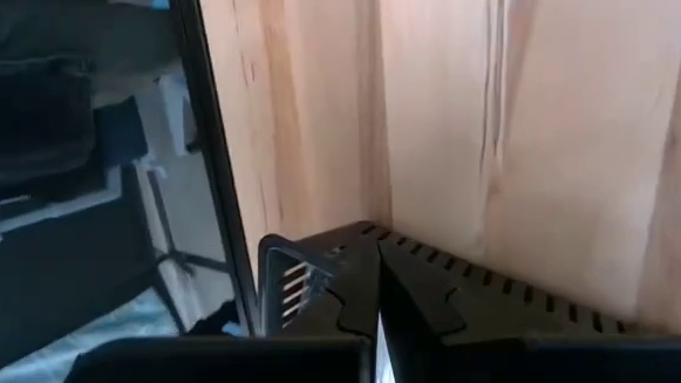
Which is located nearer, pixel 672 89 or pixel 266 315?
pixel 672 89

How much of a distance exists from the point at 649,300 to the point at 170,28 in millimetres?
240

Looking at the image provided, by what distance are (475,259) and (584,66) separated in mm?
78

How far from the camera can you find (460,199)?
14.6 cm

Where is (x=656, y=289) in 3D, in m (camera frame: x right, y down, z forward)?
(0.103, 0.032, 0.120)

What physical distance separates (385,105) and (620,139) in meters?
0.079

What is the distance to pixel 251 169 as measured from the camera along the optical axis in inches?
7.96

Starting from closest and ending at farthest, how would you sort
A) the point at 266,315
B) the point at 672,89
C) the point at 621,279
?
the point at 672,89
the point at 621,279
the point at 266,315

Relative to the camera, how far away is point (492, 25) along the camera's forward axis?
4.76 inches

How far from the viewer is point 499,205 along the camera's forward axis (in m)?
0.139

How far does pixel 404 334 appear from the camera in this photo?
7.6 cm

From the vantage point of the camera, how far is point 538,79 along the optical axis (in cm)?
11.9

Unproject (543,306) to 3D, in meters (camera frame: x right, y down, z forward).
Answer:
(0.072, 0.041, 0.133)

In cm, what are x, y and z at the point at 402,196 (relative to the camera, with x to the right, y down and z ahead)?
(2.6, 0.2, 15.9)

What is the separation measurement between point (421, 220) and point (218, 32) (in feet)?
0.431

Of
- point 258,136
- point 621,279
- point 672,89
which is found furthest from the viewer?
point 258,136

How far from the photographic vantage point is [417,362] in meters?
0.069

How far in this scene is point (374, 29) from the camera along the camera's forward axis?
14.2cm

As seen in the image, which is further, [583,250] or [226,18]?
[226,18]

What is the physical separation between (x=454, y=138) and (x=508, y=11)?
4.5 centimetres

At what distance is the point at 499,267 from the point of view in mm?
146

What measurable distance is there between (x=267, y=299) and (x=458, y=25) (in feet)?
0.431

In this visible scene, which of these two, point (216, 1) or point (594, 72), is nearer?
point (594, 72)
